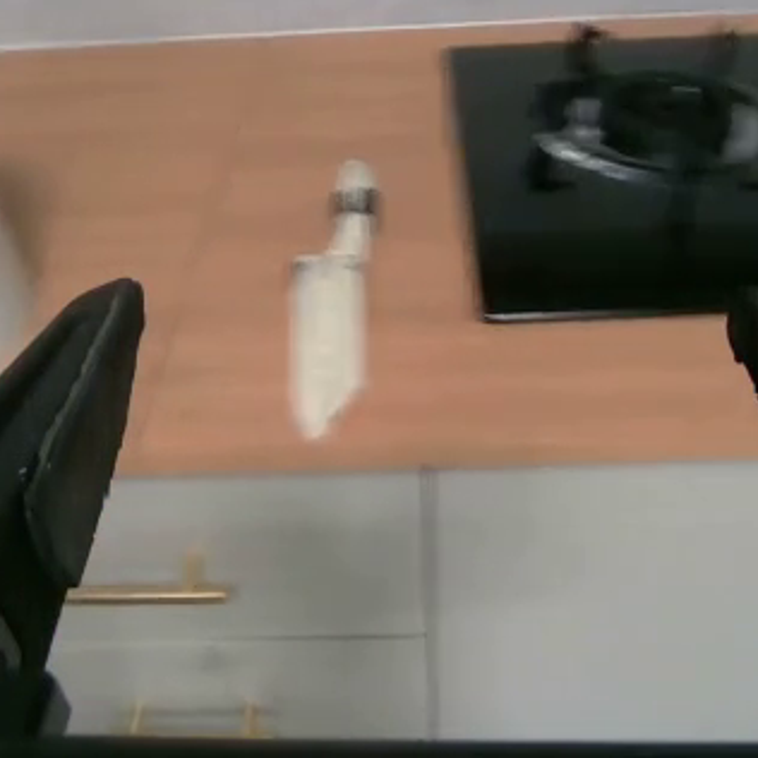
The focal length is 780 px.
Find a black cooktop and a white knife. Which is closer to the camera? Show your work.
Black cooktop: at (694, 169), depth ≈ 53.4 cm
White knife: at (327, 274), depth ≈ 45.7 cm
Comparison: 45.7 < 53.4
Closer: white knife
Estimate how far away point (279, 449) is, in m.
0.400
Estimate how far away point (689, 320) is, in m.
0.434
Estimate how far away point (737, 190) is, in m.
0.518
